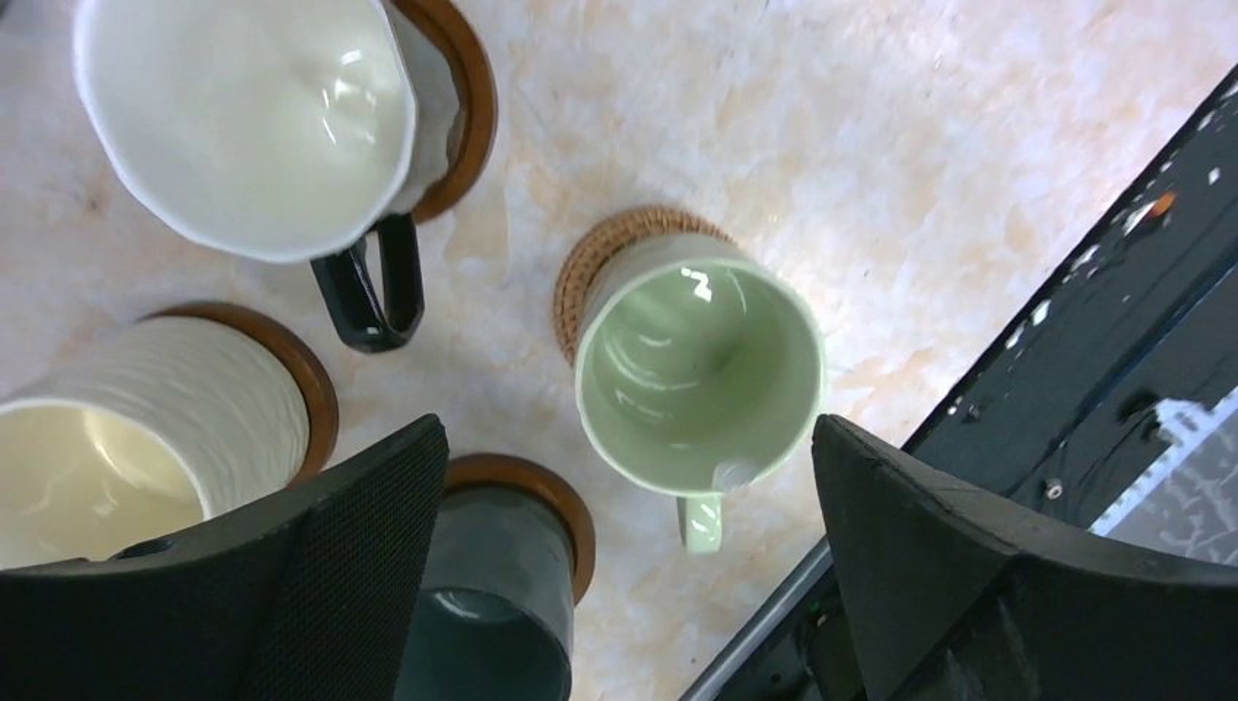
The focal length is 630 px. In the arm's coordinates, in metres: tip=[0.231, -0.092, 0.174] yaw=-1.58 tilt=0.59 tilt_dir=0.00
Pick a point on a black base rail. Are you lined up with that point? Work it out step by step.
Black base rail: pixel (1110, 305)
Going straight down, the gripper lands at: (630, 302)
Gap right in the image ≈ 0.240 m
Gap up in the image ≈ -0.002 m
Image right, in the arm's axes = (cos(yaw), sin(yaw)) = (cos(-1.58), sin(-1.58)) = (-0.009, -1.000)
Image up, in the arm's axes = (-sin(yaw), cos(yaw)) = (1.000, -0.009)
Move = gap right × image right + gap up × image up = 0.240 × (-0.009, -1.000) + (-0.002) × (1.000, -0.009) = (-0.004, -0.240) m
Target = tip + move = (0.231, -0.092) + (-0.004, -0.240) = (0.227, -0.332) m
Distance to move = √((-0.004)² + (-0.240)²) = 0.240 m
Lined up (within 0.02 m)? 0.240 ≥ 0.02, so no
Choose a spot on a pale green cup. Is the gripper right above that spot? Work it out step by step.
Pale green cup: pixel (701, 371)
Going straight down, the gripper lands at: (630, 302)
Gap right in the image ≈ 0.035 m
Gap up in the image ≈ -0.034 m
Image right, in the arm's axes = (cos(yaw), sin(yaw)) = (cos(-1.58), sin(-1.58)) = (-0.009, -1.000)
Image up, in the arm's axes = (-sin(yaw), cos(yaw)) = (1.000, -0.009)
Move = gap right × image right + gap up × image up = 0.035 × (-0.009, -1.000) + (-0.034) × (1.000, -0.009) = (-0.034, -0.035) m
Target = tip + move = (0.231, -0.092) + (-0.034, -0.035) = (0.197, -0.127) m
Distance to move = √((-0.034)² + (-0.035)²) = 0.049 m
Lined up (within 0.02 m)? 0.049 ≥ 0.02, so no
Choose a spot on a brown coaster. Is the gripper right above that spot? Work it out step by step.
Brown coaster: pixel (565, 510)
Going straight down, the gripper lands at: (630, 302)
Gap right in the image ≈ -0.032 m
Gap up in the image ≈ -0.109 m
Image right, in the arm's axes = (cos(yaw), sin(yaw)) = (cos(-1.58), sin(-1.58)) = (-0.009, -1.000)
Image up, in the arm's axes = (-sin(yaw), cos(yaw)) = (1.000, -0.009)
Move = gap right × image right + gap up × image up = -0.032 × (-0.009, -1.000) + (-0.109) × (1.000, -0.009) = (-0.109, 0.033) m
Target = tip + move = (0.231, -0.092) + (-0.109, 0.033) = (0.122, -0.059) m
Distance to move = √((-0.109)² + 0.033²) = 0.114 m
Lined up (within 0.02 m)? 0.114 ≥ 0.02, so no
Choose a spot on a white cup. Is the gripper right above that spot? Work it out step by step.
White cup: pixel (248, 117)
Going straight down, the gripper lands at: (630, 302)
Gap right in the image ≈ -0.123 m
Gap up in the image ≈ 0.076 m
Image right, in the arm's axes = (cos(yaw), sin(yaw)) = (cos(-1.58), sin(-1.58)) = (-0.009, -1.000)
Image up, in the arm's axes = (-sin(yaw), cos(yaw)) = (1.000, -0.009)
Move = gap right × image right + gap up × image up = -0.123 × (-0.009, -1.000) + 0.076 × (1.000, -0.009) = (0.077, 0.122) m
Target = tip + move = (0.231, -0.092) + (0.077, 0.122) = (0.308, 0.030) m
Distance to move = √(0.077² + 0.122²) = 0.144 m
Lined up (within 0.02 m)? 0.144 ≥ 0.02, so no
